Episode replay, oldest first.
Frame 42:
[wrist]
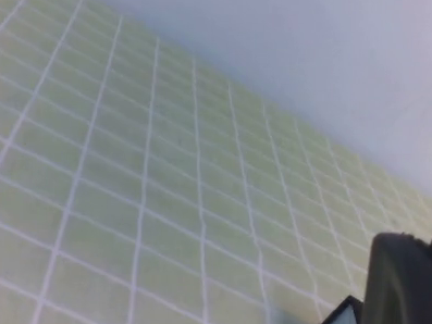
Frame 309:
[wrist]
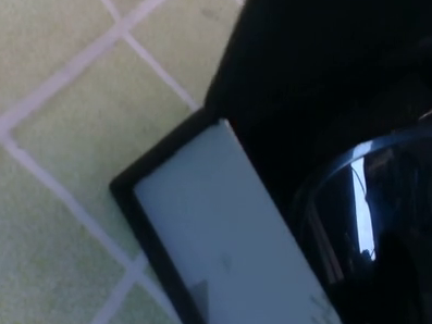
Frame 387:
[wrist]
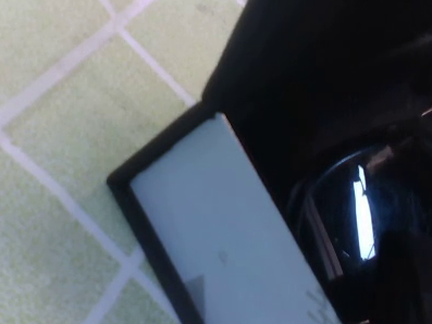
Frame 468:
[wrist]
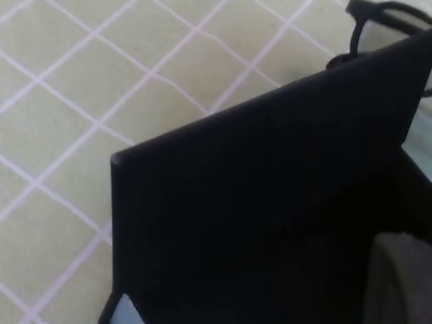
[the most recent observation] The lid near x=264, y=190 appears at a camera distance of 11 in.
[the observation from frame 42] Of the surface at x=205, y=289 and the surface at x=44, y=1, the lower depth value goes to the surface at x=205, y=289.
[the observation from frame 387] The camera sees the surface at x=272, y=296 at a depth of 5 in.
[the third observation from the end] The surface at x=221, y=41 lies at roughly 7 in from the camera.
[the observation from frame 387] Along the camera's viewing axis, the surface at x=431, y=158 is 6 in out.
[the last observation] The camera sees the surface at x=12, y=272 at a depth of 11 in.
